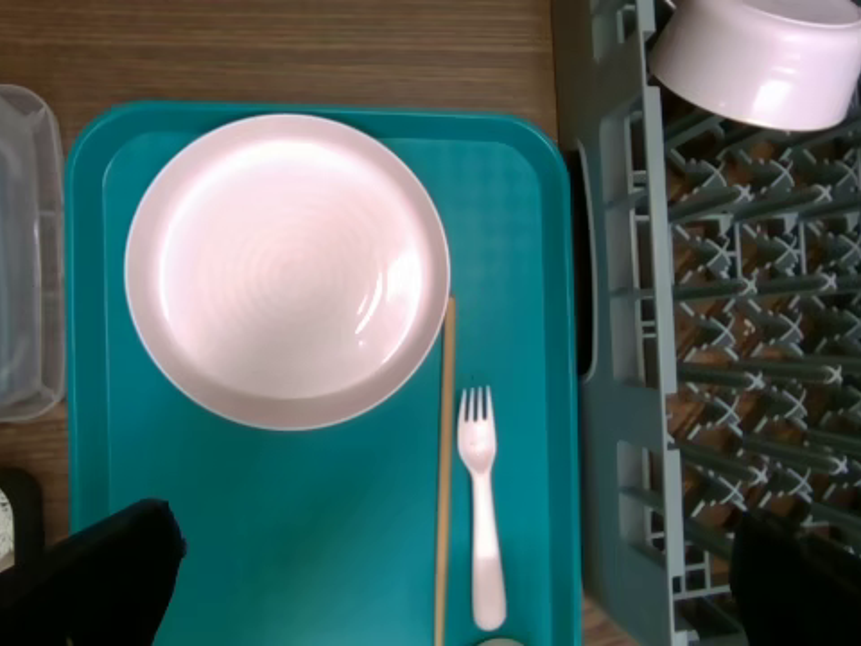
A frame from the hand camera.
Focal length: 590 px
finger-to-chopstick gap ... 28 centimeters.
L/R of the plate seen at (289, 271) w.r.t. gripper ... Left.
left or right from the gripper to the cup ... Right.
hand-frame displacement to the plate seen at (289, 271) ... Left 10 centimeters, down 6 centimeters, forward 27 centimeters.
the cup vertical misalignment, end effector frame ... Up 6 centimeters.
